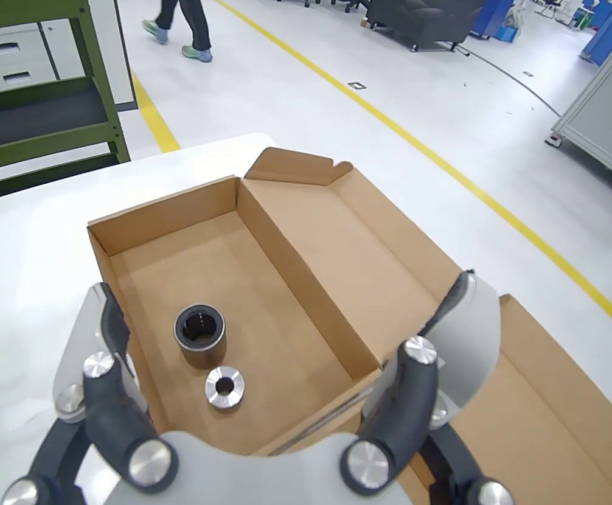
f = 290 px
Q1. Is it the case that the surface at 345,27 lies farther from the camera than the surface at 372,59?
A1. Yes.

Q2. Straight-line distance, the surface at 497,144 to the surface at 275,50? Reply in plain English.
A2. The distance separating the surface at 497,144 and the surface at 275,50 is roughly 6.0 feet.

Q3. So how far away from us is the surface at 275,50 in this picture? Reply in plain English.
A3. From the lens, the surface at 275,50 is about 7.7 feet away.

